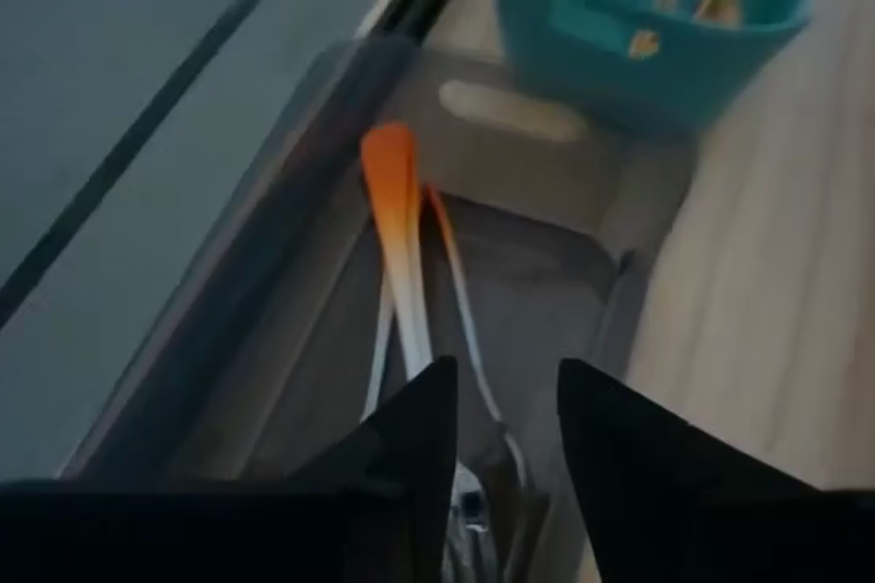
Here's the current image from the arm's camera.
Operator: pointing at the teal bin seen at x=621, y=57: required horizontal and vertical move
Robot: 55mm to the right and 75mm up
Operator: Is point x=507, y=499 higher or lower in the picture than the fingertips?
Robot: lower
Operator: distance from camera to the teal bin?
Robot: roughly 225mm
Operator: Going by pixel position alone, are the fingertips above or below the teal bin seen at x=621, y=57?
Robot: below
